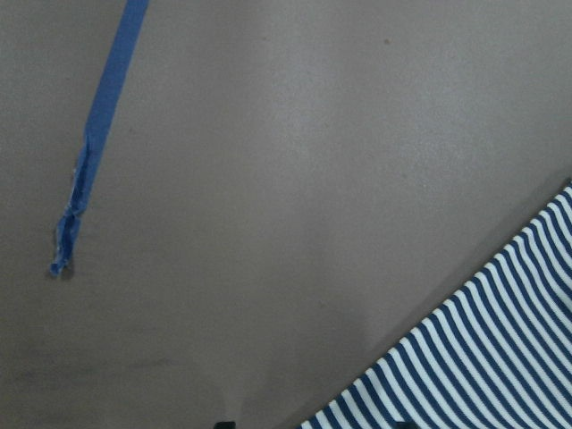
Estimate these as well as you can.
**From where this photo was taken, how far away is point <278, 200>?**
The depth is 18.0 cm.

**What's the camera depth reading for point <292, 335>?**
16.7 cm, roughly.

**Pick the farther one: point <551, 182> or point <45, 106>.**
The farther one is point <551, 182>.

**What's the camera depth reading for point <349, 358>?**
The depth is 16.8 cm.

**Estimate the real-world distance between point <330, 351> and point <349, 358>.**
It comes to 0.8 cm.

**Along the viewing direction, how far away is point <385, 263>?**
Depth: 18.0 cm.

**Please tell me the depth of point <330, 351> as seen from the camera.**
Somewhere near 16.8 cm.

